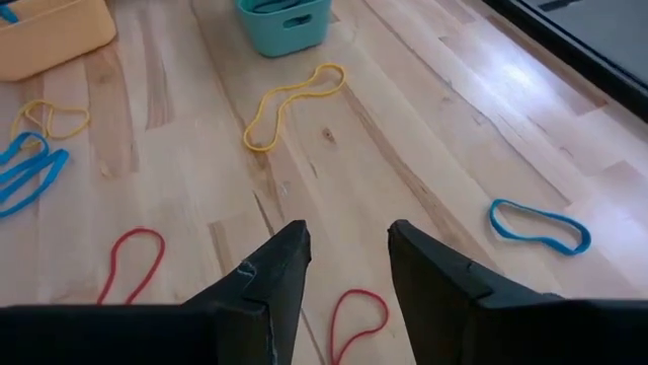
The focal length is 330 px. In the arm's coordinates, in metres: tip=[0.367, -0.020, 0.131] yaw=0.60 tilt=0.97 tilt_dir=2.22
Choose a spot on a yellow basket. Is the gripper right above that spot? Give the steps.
Yellow basket: at (64, 28)
Where the gripper would land: (352, 324)
Offset right in the picture ≈ -0.303 m
Offset up in the picture ≈ 0.298 m
Picture right, in the arm's axes = (cos(yaw), sin(yaw)) = (cos(0.60), sin(0.60)) = (0.825, 0.565)
Picture up, in the arm's axes = (-sin(yaw), cos(yaw)) = (-0.565, 0.825)
Move = offset right × picture right + offset up × picture up = -0.303 × (0.825, 0.565) + 0.298 × (-0.565, 0.825) = (-0.418, 0.075) m
Goal = tip + move = (0.367, -0.020) + (-0.418, 0.075) = (-0.051, 0.055) m
Length of the move = √((-0.418)² + 0.075²) = 0.425 m
Lined up (within 0.02 m)? 0.425 ≥ 0.02, so no
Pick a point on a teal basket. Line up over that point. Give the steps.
Teal basket: at (285, 30)
Where the gripper would land: (352, 324)
Offset right in the picture ≈ -0.056 m
Offset up in the picture ≈ 0.279 m
Picture right, in the arm's axes = (cos(yaw), sin(yaw)) = (cos(0.60), sin(0.60)) = (0.825, 0.565)
Picture up, in the arm's axes = (-sin(yaw), cos(yaw)) = (-0.565, 0.825)
Move = offset right × picture right + offset up × picture up = -0.056 × (0.825, 0.565) + 0.279 × (-0.565, 0.825) = (-0.204, 0.199) m
Goal = tip + move = (0.367, -0.020) + (-0.204, 0.199) = (0.163, 0.179) m
Length of the move = √((-0.204)² + 0.199²) = 0.285 m
Already lined up (within 0.02 m)? 0.285 ≥ 0.02, so no
